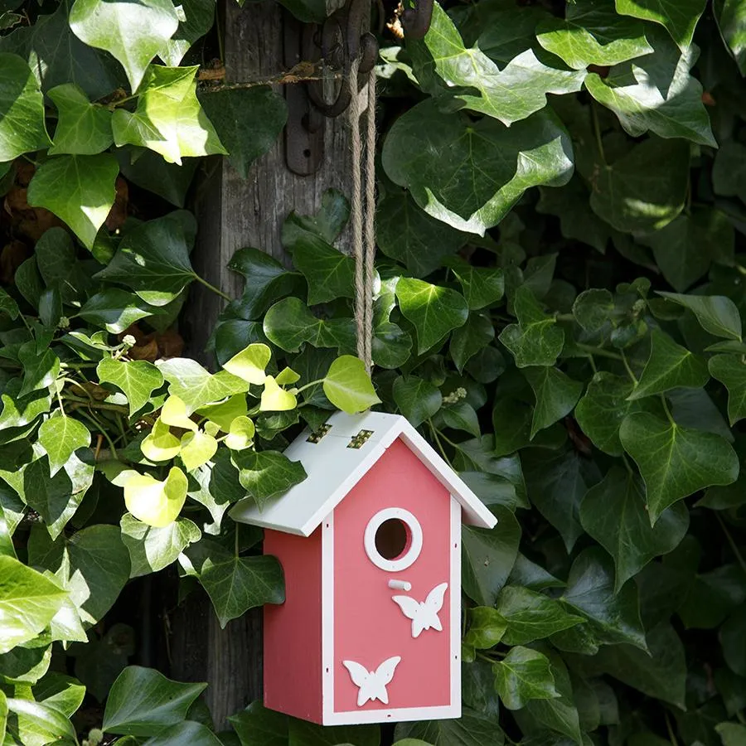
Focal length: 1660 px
Q1. Find the depth of the hanging rope near x=362, y=211. (Unit: m) Leave out the unit.
A1. 1.36

Q2. Give the depth of the green leaf near x=474, y=163 relative to the camera. (Unit: m) Leave out the unit.
A2. 1.36

Q3. how far apart the green leaf near x=474, y=163 and the white roof near x=347, y=472
(Unit: m) Leave out the unit.
A3. 0.30

Q4. Say the depth of the white roof near x=347, y=472. (Unit: m) Leave out the unit.
A4. 1.22

